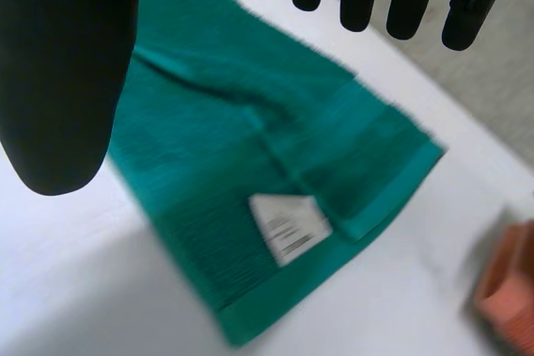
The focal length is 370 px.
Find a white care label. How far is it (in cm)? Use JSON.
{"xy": [292, 223], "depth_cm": 23.7}
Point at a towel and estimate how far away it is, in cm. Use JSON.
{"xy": [231, 115], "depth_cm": 26.6}
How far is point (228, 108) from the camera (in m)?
0.268
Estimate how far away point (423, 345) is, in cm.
22.7
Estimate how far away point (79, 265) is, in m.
0.161
